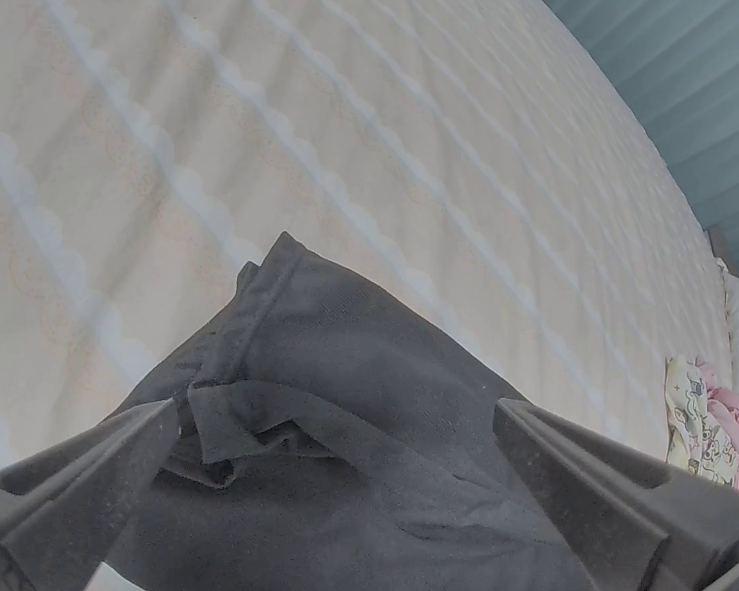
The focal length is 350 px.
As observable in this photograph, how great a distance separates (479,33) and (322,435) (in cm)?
54.3

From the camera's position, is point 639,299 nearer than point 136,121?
No

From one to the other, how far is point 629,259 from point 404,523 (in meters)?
0.477

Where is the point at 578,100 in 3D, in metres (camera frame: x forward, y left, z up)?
(0.546, -0.411, 0.353)

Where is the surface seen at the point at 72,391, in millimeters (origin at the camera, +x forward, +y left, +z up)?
(121, 129, -48)

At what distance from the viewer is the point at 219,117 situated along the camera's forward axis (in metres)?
0.183

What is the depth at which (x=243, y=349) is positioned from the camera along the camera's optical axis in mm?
160

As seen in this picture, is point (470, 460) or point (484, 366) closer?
point (470, 460)

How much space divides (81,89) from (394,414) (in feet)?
0.861

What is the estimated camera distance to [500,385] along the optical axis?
239 millimetres

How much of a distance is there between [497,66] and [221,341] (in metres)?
0.479

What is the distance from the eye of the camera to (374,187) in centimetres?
23.3

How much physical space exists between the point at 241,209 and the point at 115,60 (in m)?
0.135

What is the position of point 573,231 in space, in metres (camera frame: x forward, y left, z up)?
(0.370, -0.238, 0.067)

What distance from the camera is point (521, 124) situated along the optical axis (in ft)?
1.236

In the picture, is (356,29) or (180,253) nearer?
(180,253)

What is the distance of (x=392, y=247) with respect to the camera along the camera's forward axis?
0.752 feet

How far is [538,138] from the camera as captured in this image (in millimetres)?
390

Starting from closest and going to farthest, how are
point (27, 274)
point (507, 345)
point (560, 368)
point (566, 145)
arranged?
point (27, 274) → point (507, 345) → point (560, 368) → point (566, 145)

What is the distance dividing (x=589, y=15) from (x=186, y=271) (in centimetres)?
155.8

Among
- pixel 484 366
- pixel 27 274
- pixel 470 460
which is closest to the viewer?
pixel 27 274

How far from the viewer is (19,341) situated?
11.1 cm

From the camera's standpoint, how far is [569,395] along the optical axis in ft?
0.966
